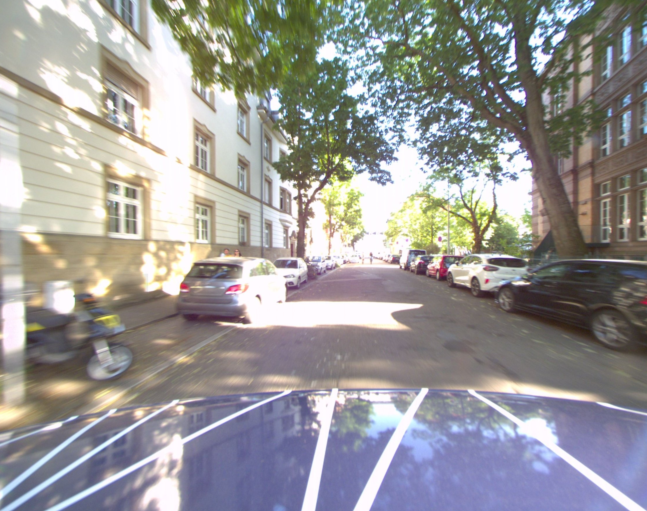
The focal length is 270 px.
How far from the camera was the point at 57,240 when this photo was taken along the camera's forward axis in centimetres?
631

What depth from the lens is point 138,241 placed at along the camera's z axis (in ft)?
28.6

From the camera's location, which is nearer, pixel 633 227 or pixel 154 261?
pixel 154 261

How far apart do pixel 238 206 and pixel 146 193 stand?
6228 mm

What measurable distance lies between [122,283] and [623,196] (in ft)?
80.3

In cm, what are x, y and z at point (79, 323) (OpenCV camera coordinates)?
(-305, 85, 348)

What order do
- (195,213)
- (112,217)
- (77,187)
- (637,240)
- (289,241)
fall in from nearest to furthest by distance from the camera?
(77,187) → (112,217) → (195,213) → (637,240) → (289,241)

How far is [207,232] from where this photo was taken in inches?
490

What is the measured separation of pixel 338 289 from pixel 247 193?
28.1ft

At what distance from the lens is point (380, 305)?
8.19 metres

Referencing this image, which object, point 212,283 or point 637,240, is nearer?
point 212,283

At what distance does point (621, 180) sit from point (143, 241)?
73.6 feet

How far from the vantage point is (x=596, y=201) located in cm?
1491

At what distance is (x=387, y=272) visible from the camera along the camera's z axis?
19804 millimetres

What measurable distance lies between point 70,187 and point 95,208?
2.27ft

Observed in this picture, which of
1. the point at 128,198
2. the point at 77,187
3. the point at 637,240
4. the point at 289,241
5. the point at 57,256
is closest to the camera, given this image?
the point at 57,256

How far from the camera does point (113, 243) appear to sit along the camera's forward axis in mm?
7796

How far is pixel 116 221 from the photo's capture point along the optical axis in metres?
8.02

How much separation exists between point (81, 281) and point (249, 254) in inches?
369

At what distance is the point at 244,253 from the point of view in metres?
15.4

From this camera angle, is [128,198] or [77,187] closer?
[77,187]

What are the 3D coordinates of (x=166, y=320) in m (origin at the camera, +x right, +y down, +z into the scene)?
(-3.93, 1.65, 6.87)

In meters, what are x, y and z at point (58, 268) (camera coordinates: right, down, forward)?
(-5.98, 0.30, 6.30)
